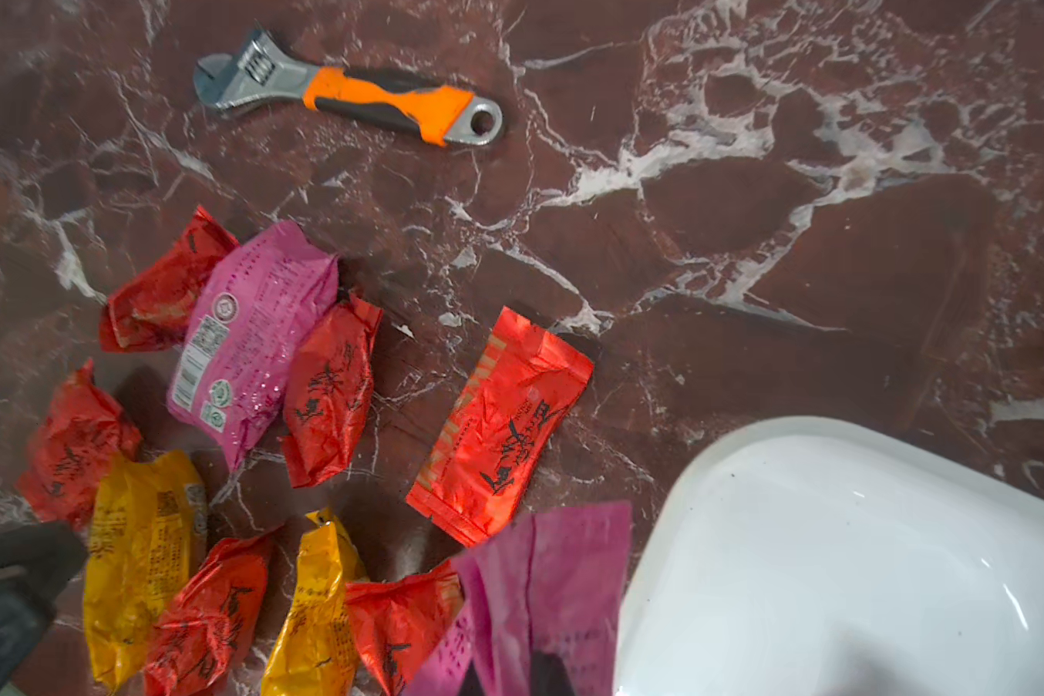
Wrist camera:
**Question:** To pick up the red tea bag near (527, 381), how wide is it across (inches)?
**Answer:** Something like 1.9in.

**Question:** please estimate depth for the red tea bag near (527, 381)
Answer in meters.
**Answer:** I'd estimate 0.257m.

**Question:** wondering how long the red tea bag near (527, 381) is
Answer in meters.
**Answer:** Roughly 0.106m.

